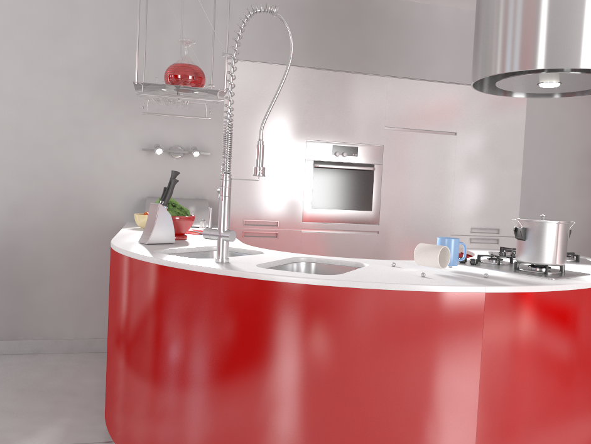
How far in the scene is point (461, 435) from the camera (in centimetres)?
173

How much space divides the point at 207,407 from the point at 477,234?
311 cm

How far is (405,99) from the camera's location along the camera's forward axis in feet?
13.7

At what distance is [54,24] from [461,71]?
291 centimetres

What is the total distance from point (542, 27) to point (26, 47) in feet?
10.0

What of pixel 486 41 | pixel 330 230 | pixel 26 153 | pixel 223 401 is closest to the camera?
pixel 223 401

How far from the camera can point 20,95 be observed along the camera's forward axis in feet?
11.7

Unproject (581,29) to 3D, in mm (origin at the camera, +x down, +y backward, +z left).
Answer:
(-710, -2037, -1060)

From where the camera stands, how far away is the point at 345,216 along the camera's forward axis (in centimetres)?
412

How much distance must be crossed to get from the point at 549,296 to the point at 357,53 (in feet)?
8.93

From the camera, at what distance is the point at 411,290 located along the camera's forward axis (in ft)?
5.53

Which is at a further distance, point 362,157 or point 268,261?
point 362,157

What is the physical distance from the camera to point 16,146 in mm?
3582

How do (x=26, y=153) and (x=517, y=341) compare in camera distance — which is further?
(x=26, y=153)

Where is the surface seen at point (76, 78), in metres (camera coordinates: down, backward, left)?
(-0.93, -3.64, 1.42)

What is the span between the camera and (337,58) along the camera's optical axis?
403cm

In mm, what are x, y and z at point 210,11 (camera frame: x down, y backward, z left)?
(-1436, -3802, 579)

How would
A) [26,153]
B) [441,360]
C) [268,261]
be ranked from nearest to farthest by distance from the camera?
[441,360] → [268,261] → [26,153]

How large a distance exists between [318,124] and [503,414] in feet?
8.74

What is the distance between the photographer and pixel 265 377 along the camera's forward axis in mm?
1766

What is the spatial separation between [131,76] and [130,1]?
0.49 metres

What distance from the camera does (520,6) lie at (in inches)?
83.7

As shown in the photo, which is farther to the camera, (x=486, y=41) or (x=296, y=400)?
(x=486, y=41)
